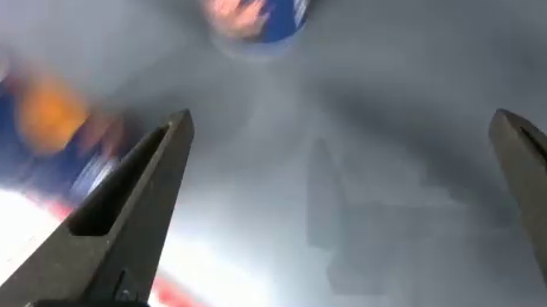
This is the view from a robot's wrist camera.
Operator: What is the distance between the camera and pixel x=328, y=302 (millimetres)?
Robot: 212
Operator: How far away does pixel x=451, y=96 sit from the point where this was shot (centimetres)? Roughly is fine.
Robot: 24
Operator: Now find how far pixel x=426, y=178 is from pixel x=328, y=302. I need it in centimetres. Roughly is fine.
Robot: 9
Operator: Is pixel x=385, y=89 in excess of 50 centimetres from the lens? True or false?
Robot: False
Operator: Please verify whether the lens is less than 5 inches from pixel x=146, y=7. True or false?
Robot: False
